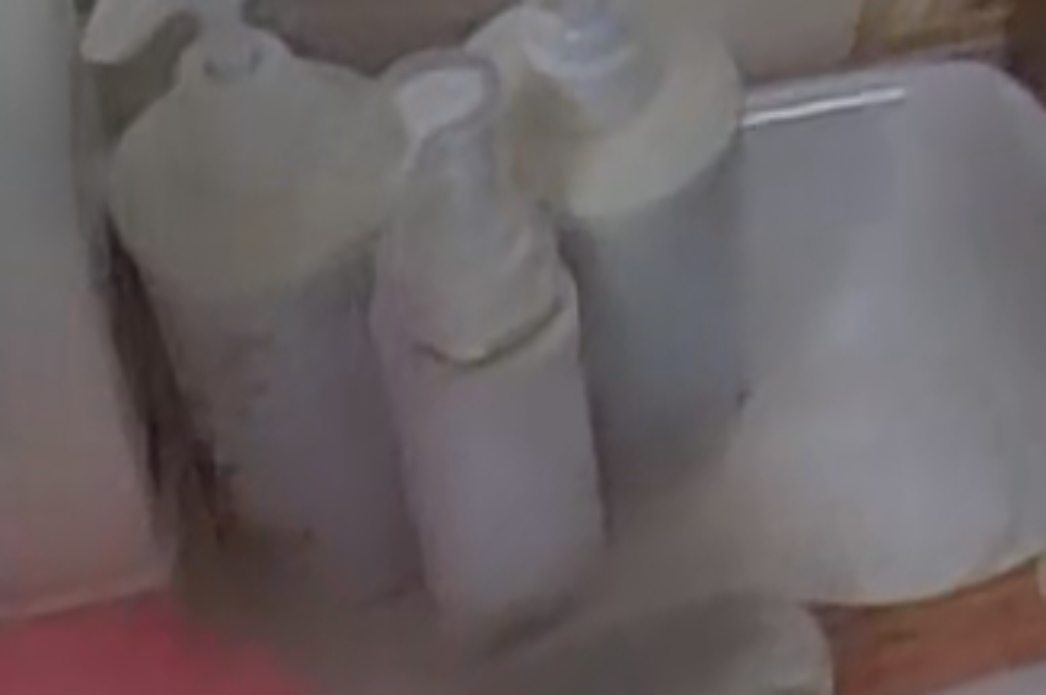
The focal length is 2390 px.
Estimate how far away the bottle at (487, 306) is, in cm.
52.6
